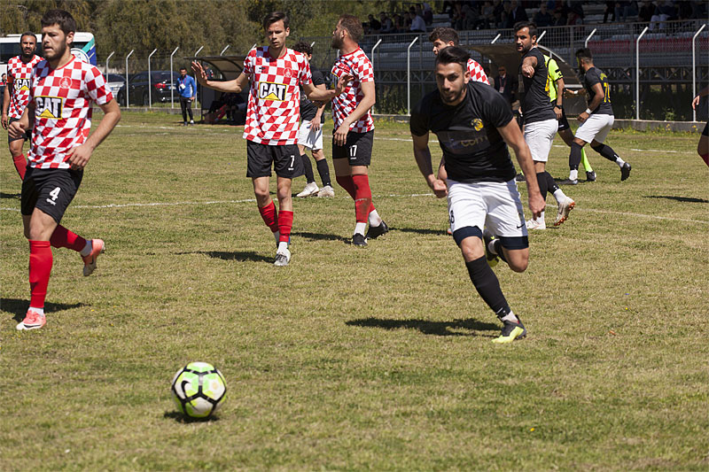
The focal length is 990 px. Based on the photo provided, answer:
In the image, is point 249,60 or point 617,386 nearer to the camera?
point 617,386

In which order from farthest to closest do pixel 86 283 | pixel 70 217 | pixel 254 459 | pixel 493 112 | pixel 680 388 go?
pixel 70 217 > pixel 86 283 > pixel 493 112 > pixel 680 388 > pixel 254 459

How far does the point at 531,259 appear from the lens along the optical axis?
30.8ft

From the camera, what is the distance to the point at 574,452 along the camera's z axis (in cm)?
447

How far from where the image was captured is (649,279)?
8.52 metres

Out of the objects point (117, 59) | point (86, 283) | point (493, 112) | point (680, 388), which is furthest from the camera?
point (117, 59)

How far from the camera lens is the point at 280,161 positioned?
9359 millimetres

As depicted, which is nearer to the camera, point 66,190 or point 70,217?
point 66,190

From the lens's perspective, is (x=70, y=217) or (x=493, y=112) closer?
(x=493, y=112)

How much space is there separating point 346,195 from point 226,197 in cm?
181

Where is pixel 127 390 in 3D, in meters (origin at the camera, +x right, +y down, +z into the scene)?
(-1.23, 0.84, 5.36)

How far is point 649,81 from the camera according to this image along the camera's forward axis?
27781 mm

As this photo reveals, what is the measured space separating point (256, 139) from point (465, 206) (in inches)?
129

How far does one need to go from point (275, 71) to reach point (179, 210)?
425 centimetres

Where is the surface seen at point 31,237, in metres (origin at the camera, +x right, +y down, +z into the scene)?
(-2.25, 0.01, 6.88)

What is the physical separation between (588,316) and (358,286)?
200 centimetres

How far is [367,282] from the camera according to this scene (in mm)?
8477

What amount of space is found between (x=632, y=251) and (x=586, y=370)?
14.2 feet

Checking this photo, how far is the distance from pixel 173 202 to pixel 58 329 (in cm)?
718

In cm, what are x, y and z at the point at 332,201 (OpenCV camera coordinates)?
(-31, -49, 1399)

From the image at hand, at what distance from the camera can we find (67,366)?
586cm

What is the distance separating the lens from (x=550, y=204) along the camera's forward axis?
13.4 meters

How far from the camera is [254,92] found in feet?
30.7
